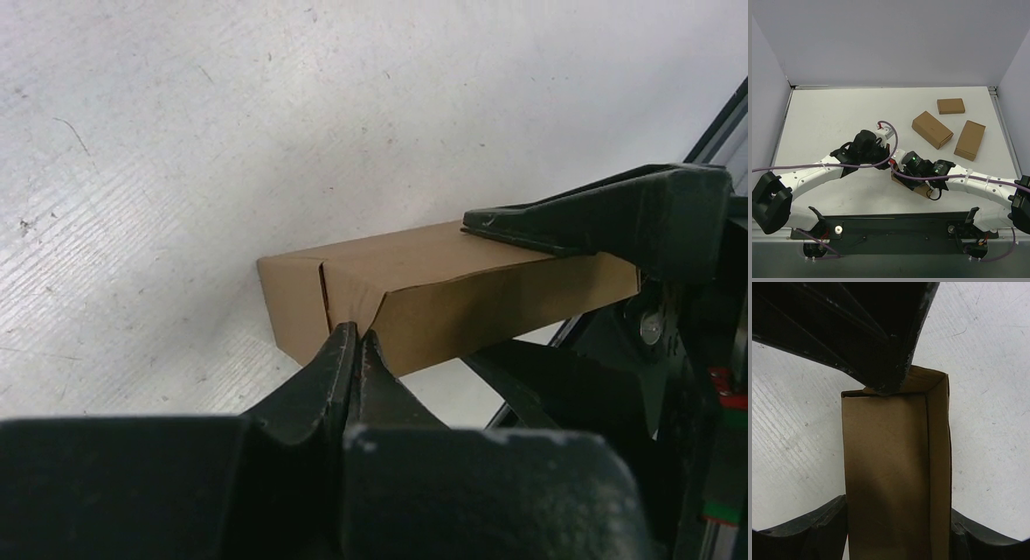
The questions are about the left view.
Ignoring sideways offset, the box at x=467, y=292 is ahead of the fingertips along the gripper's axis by 27 mm.
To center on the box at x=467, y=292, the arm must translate right.
